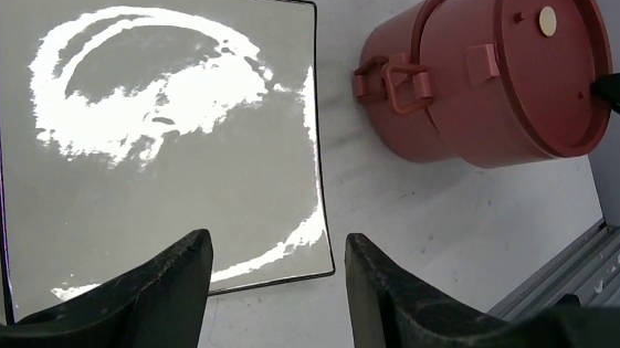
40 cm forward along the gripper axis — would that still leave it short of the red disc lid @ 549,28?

No.

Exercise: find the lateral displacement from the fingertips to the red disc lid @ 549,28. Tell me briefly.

It comes to 18.9 cm to the right.

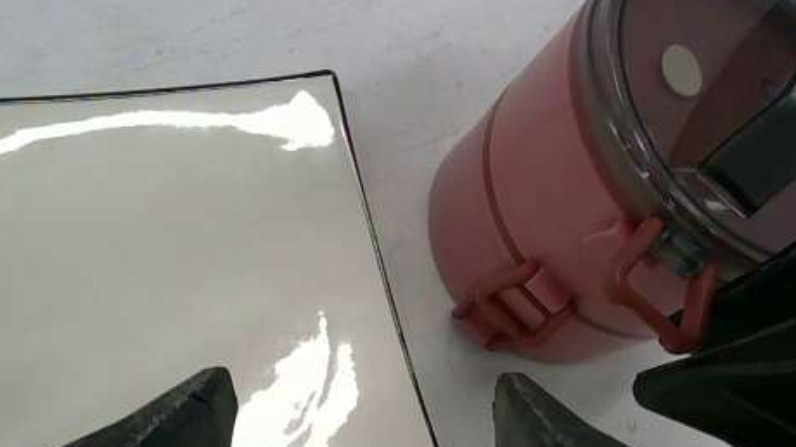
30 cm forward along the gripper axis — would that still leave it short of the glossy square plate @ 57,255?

No.

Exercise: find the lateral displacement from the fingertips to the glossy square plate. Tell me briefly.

It comes to 13.8 cm to the left.

